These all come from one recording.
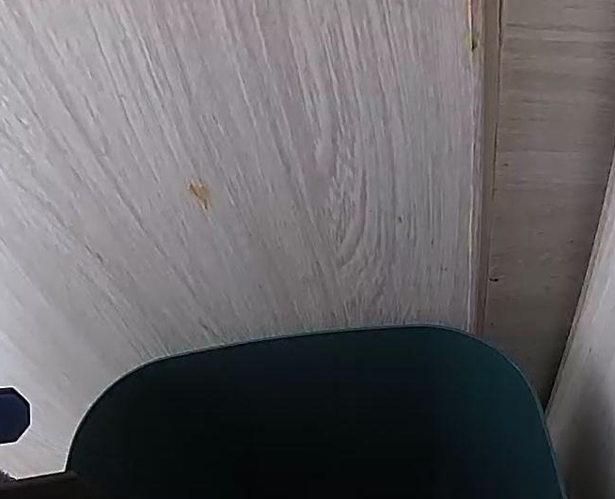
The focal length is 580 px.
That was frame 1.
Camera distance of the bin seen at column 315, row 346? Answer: approx. 268 mm
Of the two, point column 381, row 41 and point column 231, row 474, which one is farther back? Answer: point column 231, row 474
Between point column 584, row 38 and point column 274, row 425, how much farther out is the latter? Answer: approx. 126 mm
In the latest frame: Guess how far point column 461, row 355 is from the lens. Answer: approx. 256 mm
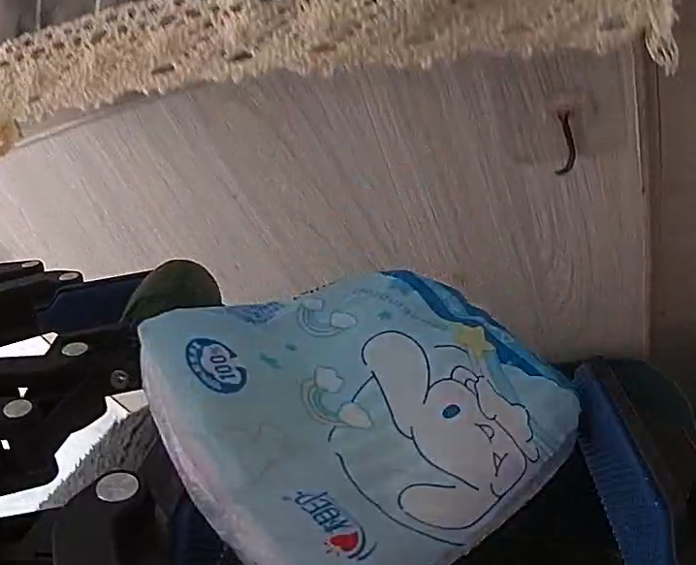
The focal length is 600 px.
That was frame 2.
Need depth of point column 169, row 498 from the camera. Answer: approx. 80 mm
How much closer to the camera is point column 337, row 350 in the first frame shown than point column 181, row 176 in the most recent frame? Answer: 52 mm
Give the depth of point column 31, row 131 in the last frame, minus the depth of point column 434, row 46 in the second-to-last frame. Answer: 132 mm
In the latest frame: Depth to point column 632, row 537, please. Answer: approx. 77 mm
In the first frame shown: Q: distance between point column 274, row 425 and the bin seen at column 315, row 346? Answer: approx. 72 mm
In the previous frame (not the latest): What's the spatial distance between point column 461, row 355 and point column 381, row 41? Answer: approx. 147 mm
